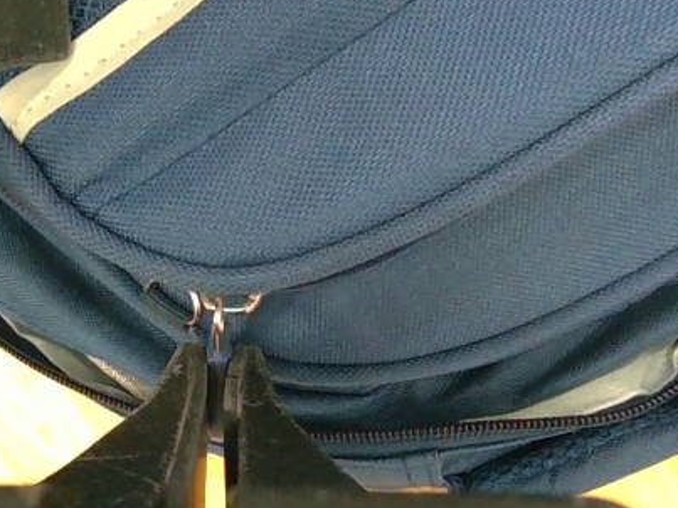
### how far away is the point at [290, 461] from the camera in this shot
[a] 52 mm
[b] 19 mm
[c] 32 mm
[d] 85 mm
[d] 85 mm

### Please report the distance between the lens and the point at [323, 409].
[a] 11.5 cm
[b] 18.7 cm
[b] 18.7 cm

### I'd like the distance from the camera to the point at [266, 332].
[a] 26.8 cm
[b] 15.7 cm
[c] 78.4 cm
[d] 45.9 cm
[b] 15.7 cm

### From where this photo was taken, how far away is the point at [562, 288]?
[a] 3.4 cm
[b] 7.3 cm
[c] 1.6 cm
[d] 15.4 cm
[d] 15.4 cm

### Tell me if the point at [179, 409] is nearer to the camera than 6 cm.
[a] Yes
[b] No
[b] No

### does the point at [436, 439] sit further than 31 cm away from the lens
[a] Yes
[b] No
[b] No

